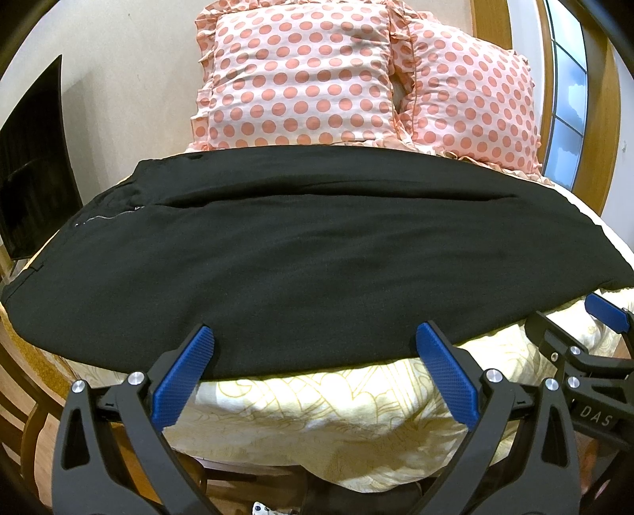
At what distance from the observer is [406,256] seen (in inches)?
6.40

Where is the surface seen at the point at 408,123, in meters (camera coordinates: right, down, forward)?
(0.220, -0.326, 0.489)

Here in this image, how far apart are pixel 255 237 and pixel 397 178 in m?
0.18

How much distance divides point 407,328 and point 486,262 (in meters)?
0.10

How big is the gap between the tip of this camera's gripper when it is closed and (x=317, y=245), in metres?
0.06

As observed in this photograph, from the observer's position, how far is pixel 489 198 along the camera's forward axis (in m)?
0.25

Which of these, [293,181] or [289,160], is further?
[289,160]

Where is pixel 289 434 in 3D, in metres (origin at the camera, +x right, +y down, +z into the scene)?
(-0.013, 0.082, 0.092)

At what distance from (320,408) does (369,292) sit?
0.232ft

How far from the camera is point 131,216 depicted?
8.62 inches

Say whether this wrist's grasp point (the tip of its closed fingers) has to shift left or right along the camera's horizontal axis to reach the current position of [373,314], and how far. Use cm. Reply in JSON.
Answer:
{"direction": "right", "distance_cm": 3.0}

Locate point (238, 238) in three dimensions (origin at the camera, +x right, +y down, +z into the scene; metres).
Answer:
(-0.060, -0.016, 0.180)

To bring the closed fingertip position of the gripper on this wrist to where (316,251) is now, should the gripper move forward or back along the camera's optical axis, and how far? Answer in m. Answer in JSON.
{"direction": "forward", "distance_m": 0.037}

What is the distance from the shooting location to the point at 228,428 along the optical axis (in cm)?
9.2

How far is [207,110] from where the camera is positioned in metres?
0.43

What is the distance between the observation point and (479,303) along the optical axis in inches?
4.88

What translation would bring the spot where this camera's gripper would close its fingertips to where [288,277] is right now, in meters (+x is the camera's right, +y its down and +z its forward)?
(-0.017, -0.024, 0.014)

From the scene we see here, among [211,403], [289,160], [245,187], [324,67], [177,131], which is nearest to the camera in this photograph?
[211,403]

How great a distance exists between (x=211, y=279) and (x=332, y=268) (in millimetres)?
76

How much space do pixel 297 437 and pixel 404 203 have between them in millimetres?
219

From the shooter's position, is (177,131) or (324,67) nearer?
(324,67)

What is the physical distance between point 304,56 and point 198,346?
543 millimetres

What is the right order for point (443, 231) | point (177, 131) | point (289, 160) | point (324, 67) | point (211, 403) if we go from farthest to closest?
point (177, 131)
point (324, 67)
point (289, 160)
point (443, 231)
point (211, 403)

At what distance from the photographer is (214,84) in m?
0.41

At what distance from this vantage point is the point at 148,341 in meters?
0.10

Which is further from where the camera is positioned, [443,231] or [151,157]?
[151,157]

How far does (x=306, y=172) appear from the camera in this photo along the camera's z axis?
259 millimetres
